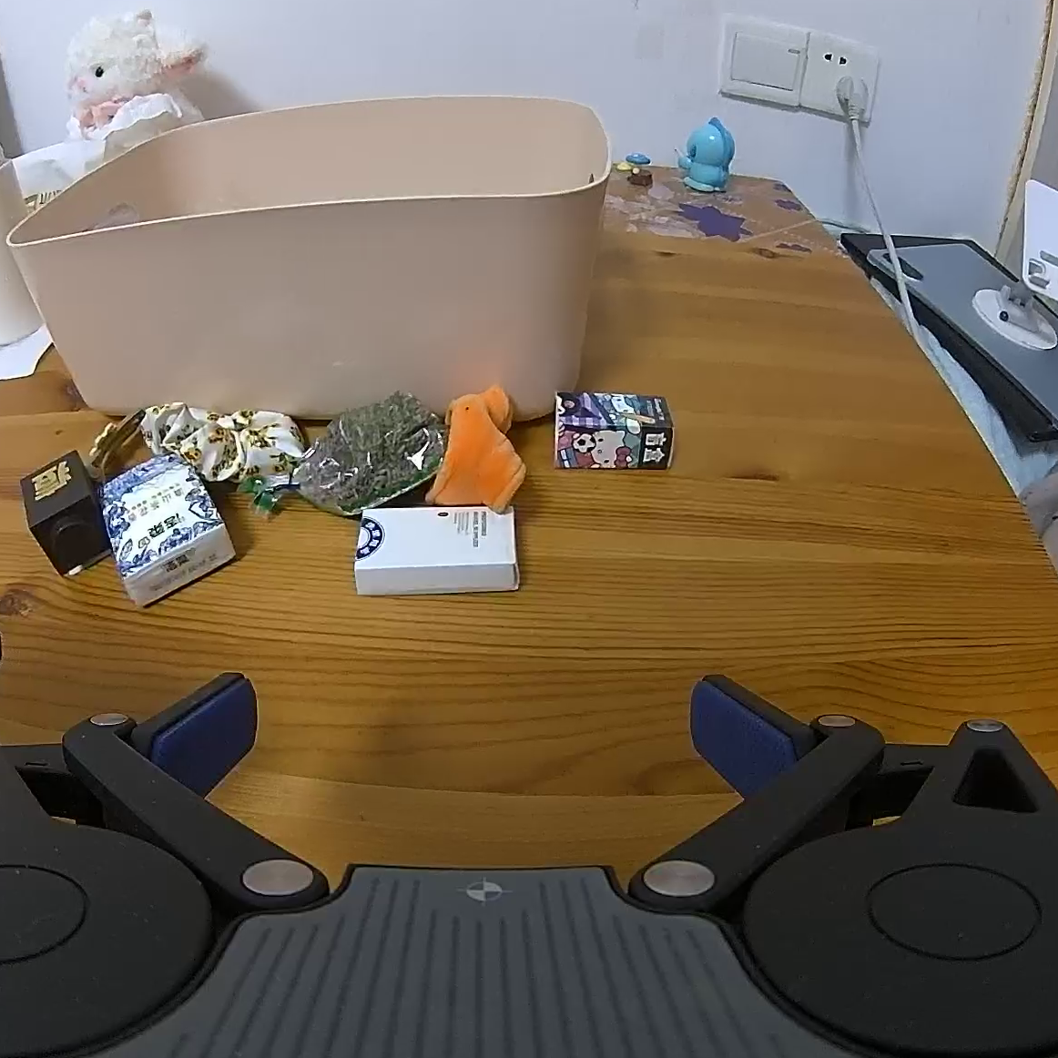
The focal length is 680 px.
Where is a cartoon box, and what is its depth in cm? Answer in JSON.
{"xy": [612, 431], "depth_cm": 28.4}
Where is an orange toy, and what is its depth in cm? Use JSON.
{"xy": [483, 449], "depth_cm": 25.0}
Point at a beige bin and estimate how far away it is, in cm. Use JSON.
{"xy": [323, 276], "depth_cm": 24.9}
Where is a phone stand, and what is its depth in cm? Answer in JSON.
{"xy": [1006, 321], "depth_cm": 48.2}
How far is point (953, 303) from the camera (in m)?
0.502
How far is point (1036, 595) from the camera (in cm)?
23.8
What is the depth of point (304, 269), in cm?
24.7
